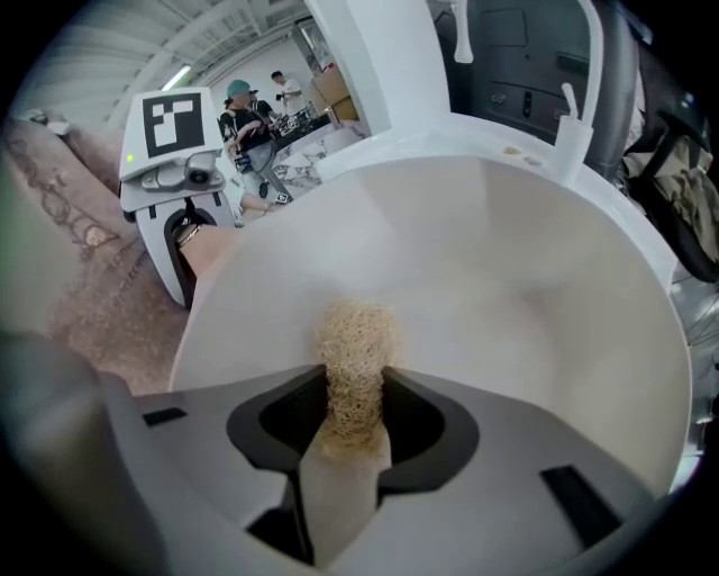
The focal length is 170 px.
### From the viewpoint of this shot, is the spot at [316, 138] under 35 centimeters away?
no

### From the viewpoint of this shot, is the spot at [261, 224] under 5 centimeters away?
no

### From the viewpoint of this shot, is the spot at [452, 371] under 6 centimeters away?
no

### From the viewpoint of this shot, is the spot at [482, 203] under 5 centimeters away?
no

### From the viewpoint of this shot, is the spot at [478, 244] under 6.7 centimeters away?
no

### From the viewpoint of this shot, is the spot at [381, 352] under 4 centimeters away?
no

